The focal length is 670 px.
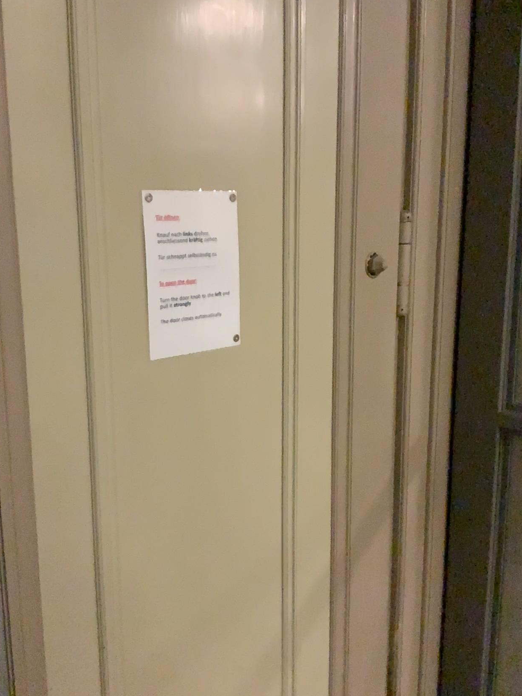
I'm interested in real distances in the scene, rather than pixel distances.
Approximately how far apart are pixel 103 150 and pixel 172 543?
73cm

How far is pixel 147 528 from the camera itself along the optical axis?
4.06ft

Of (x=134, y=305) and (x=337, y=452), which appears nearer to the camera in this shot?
(x=134, y=305)

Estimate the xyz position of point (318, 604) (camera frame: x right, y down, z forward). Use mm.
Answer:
(133, 595, 1574)

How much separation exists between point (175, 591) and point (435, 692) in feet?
3.33

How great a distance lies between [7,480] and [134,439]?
0.78ft

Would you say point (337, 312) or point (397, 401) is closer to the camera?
point (337, 312)

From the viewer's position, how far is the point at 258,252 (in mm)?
1323

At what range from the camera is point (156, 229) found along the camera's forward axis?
116 cm

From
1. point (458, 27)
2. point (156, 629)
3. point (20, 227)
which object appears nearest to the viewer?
point (20, 227)

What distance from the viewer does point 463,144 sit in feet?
5.44

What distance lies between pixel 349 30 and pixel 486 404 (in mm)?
940

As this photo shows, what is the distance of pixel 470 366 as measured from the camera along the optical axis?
5.67ft

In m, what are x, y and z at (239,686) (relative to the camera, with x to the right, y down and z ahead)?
(-0.05, 0.73, 1.46)

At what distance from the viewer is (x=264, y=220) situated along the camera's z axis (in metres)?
1.32

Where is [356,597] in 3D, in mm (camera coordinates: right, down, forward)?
(236, 617, 1675)

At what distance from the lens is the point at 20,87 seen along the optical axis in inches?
38.2

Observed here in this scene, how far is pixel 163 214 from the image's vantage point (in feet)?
3.81

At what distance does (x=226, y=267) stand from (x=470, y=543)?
107cm

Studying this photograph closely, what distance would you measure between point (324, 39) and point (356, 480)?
972mm

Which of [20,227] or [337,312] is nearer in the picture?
[20,227]

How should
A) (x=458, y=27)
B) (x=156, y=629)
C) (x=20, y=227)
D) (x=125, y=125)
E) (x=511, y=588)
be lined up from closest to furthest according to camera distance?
(x=20, y=227) → (x=125, y=125) → (x=156, y=629) → (x=458, y=27) → (x=511, y=588)

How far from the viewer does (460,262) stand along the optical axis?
170 cm
